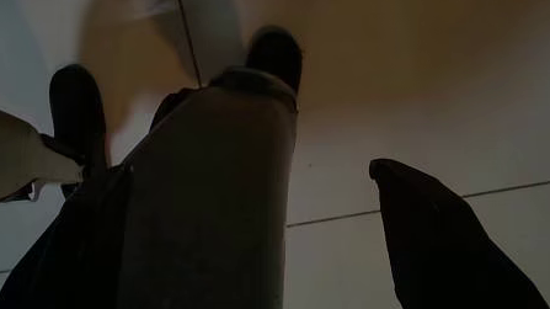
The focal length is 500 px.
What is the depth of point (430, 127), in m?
0.588
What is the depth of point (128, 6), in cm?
61.0
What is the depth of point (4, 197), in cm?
41.9
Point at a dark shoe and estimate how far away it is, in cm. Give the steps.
Location: (275, 52)
Opposite edges: (253, 41), (301, 67)
Apparent size = √((301 − 253)² + (67 − 41)²) = 55 px
Real size ≈ 6.6 cm
Depth = focal length × real size / apparent size = 500 × 6.6 / 55 = 60.0 cm
